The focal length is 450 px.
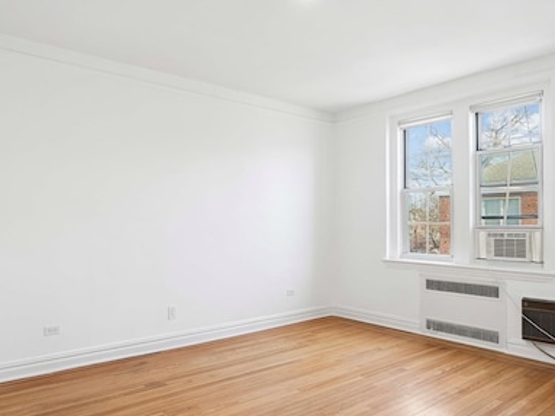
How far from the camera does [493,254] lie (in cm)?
465

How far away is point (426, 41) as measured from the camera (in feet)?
12.6

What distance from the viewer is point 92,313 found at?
4062 millimetres

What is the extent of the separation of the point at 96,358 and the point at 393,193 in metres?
3.83

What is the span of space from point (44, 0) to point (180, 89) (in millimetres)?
1729

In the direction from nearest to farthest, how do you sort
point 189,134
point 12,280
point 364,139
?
1. point 12,280
2. point 189,134
3. point 364,139

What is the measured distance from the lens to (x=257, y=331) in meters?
5.27

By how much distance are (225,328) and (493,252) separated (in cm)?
297

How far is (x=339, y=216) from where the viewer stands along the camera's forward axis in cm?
621

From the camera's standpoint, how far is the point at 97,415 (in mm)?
2994

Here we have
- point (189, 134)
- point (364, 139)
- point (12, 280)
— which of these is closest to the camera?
point (12, 280)

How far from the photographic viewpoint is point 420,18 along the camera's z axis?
341 cm

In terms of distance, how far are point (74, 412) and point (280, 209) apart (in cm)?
329

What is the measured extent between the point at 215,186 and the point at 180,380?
214 centimetres

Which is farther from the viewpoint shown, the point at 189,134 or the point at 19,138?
the point at 189,134

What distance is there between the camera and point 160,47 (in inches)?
156

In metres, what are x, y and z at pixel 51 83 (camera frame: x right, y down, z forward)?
(-1.98, -1.09, 3.91)

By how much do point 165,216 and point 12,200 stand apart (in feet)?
4.58

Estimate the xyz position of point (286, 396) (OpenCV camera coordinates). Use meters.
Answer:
(0.06, 1.42, 3.34)

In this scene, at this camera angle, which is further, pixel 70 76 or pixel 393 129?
pixel 393 129

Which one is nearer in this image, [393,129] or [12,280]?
[12,280]

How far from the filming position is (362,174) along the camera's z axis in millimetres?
5910

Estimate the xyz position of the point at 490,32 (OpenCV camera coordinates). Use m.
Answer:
(1.72, -1.41, 3.67)
